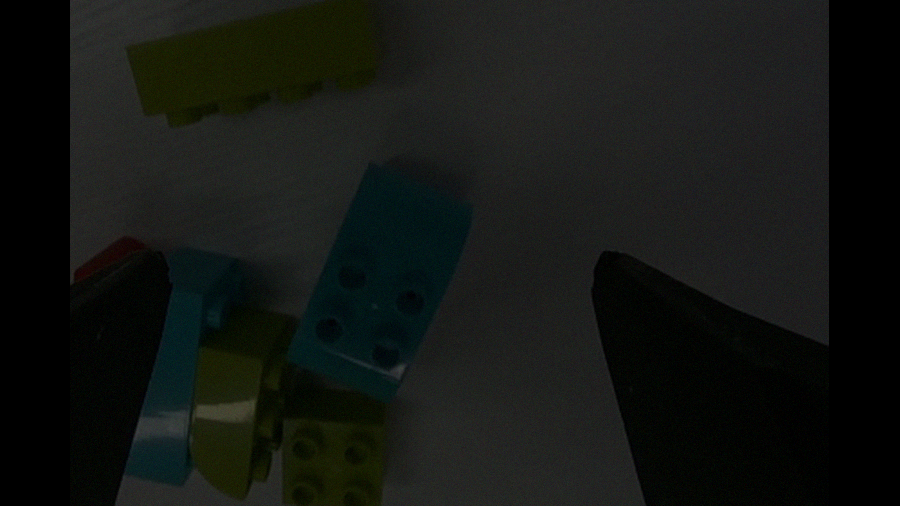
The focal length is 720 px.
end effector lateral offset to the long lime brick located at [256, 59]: 3.1 cm left
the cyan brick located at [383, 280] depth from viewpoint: 18.5 cm
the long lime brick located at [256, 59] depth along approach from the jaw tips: 5.9 cm
